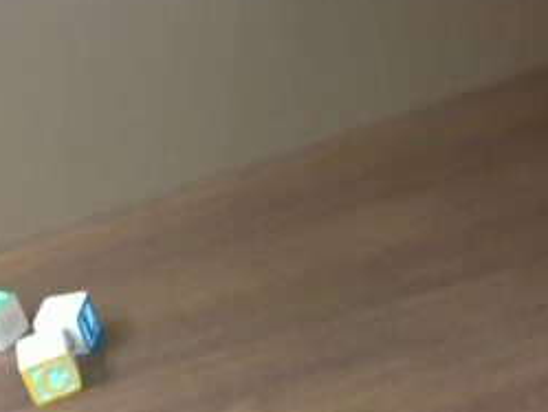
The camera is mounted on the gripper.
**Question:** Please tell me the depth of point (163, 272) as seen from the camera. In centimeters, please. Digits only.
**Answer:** 51.3

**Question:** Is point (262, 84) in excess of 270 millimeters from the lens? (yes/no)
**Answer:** yes

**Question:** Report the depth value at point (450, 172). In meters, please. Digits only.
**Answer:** 0.552

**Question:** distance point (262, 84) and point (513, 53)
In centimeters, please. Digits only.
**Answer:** 22.3

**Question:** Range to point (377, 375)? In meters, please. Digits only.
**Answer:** 0.377

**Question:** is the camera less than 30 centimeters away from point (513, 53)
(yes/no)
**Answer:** no

